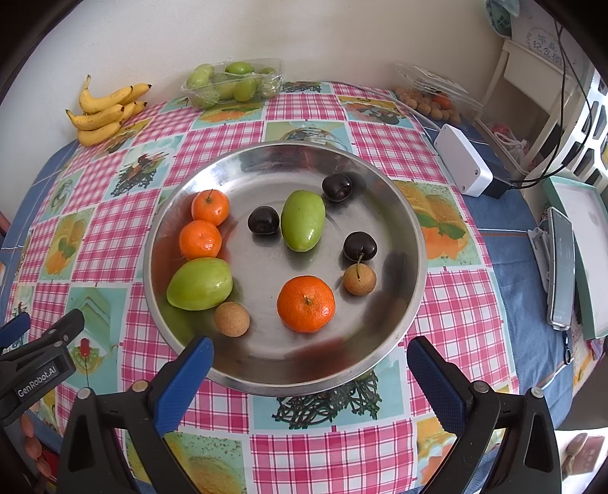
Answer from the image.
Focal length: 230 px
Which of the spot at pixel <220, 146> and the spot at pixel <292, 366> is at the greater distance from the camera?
The spot at pixel <220, 146>.
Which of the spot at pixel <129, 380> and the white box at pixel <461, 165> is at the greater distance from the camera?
The white box at pixel <461, 165>.
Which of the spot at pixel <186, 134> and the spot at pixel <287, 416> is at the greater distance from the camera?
The spot at pixel <186, 134>.
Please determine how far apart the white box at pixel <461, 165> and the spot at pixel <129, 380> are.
443 millimeters.
